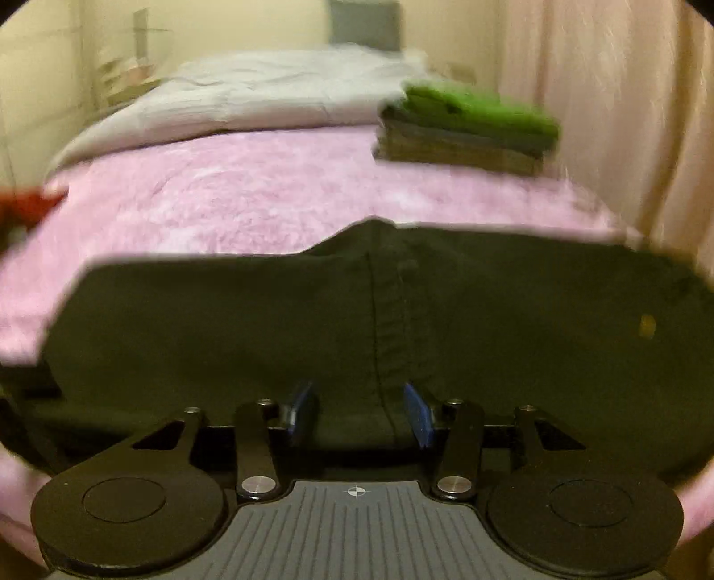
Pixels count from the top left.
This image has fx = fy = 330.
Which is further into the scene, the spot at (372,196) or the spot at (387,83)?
spot at (387,83)
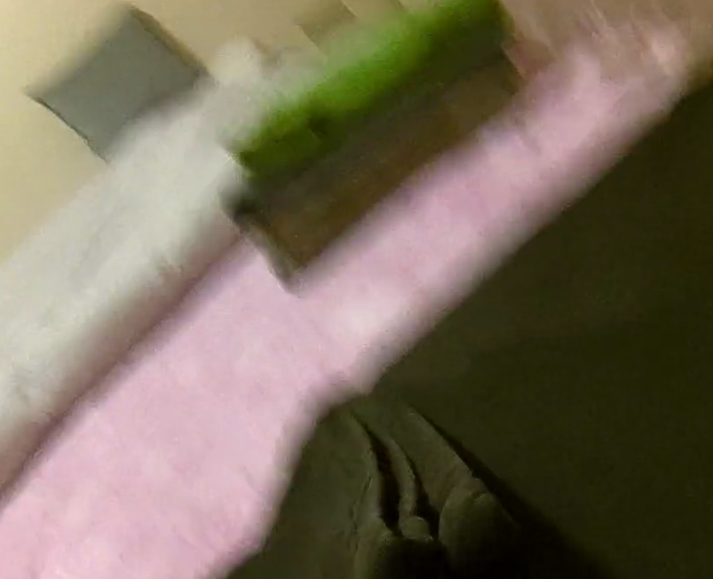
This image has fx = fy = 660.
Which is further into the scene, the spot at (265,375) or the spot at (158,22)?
spot at (158,22)
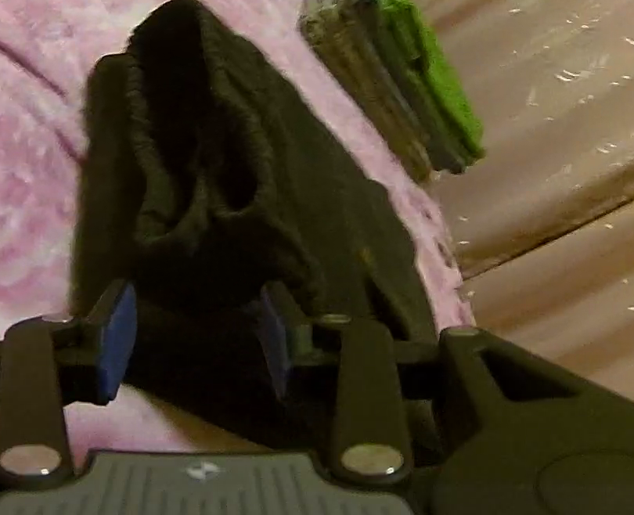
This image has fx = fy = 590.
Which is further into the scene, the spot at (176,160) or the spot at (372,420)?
spot at (176,160)
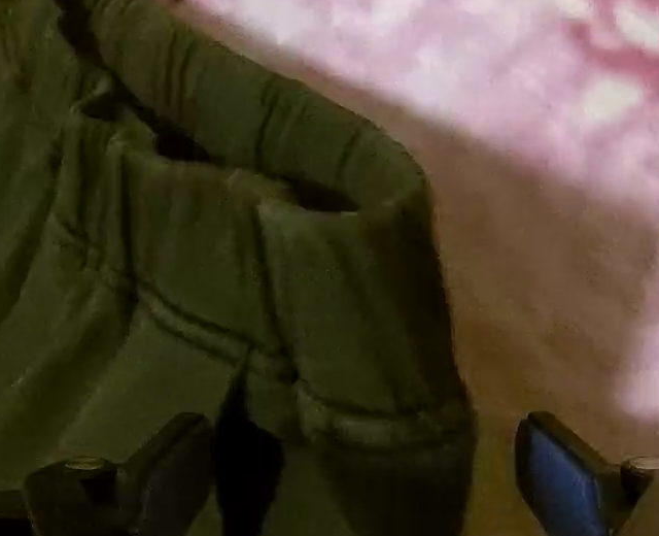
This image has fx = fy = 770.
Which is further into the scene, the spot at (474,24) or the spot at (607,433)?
spot at (474,24)
